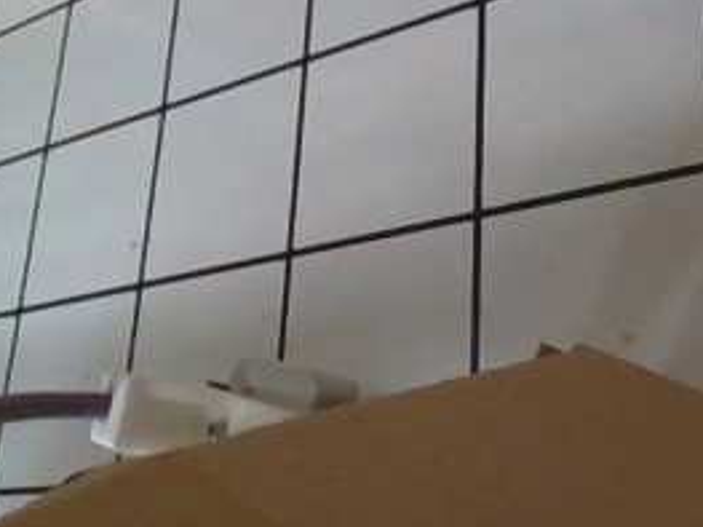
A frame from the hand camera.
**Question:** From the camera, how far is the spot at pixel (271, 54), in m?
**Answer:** about 0.532 m

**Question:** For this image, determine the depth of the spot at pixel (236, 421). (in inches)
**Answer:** about 11.1 in

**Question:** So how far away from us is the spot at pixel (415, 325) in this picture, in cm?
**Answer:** about 42.6 cm

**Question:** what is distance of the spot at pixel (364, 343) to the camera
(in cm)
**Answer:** about 43.9 cm

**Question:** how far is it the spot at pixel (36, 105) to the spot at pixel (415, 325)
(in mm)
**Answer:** about 337 mm

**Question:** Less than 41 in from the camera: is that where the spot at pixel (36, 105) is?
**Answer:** yep

